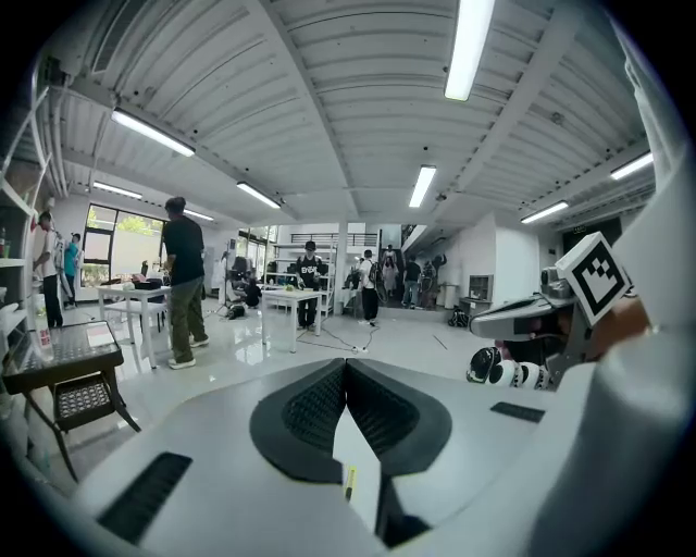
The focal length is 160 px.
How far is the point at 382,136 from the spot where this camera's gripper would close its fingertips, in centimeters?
256.3

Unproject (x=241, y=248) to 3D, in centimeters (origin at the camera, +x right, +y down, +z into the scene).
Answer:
(-344.4, -112.6, 503.5)

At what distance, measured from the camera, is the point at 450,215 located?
11.922 ft

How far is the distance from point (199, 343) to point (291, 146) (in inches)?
118.87

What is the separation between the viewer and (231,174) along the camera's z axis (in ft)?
7.437

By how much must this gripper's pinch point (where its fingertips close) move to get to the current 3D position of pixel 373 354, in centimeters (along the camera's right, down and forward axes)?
(42.4, 96.9, 205.3)

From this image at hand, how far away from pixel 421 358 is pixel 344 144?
318.6 cm

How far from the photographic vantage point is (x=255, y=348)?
1990mm

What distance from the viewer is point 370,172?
8.177 feet

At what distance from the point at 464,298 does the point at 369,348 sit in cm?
311.2

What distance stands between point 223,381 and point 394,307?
416.0 cm

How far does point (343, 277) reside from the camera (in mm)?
4456

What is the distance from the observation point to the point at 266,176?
8.782ft

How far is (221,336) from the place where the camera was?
7.031ft

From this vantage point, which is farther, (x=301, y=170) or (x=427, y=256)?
(x=427, y=256)

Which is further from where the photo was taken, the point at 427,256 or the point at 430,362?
the point at 427,256

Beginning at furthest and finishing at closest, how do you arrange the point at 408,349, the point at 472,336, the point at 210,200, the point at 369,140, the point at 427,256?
the point at 427,256 > the point at 210,200 > the point at 472,336 > the point at 408,349 > the point at 369,140

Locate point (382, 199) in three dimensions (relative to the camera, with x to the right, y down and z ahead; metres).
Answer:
(0.909, -1.886, 3.481)

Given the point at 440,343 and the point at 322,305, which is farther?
the point at 322,305

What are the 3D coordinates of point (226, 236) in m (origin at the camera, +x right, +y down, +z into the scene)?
(-4.154, -1.610, 5.049)

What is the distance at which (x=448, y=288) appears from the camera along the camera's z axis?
455.9 cm

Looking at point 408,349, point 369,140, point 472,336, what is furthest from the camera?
point 472,336

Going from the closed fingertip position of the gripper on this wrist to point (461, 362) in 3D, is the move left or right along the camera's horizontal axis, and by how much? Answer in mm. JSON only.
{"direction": "right", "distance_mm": 1617}

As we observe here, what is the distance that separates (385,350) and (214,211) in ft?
17.331

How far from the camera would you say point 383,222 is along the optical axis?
4.239 meters

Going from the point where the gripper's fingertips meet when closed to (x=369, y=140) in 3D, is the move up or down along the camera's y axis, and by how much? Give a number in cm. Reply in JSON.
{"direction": "up", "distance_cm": 195.6}

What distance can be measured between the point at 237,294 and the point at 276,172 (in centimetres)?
377.4
